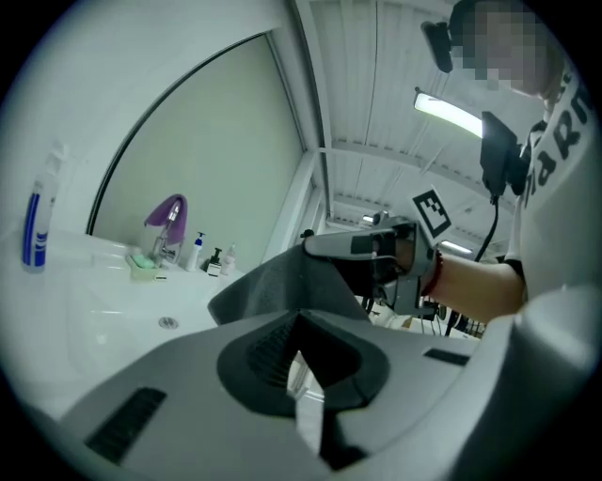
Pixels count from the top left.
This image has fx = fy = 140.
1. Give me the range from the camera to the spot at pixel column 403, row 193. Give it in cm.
About 243.5 cm from the camera.
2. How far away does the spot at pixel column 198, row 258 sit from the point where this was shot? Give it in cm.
Depth: 51.4 cm.
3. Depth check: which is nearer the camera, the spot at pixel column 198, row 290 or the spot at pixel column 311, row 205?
The spot at pixel column 198, row 290, it seems.
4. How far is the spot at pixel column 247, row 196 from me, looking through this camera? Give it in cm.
The depth is 111.1 cm.
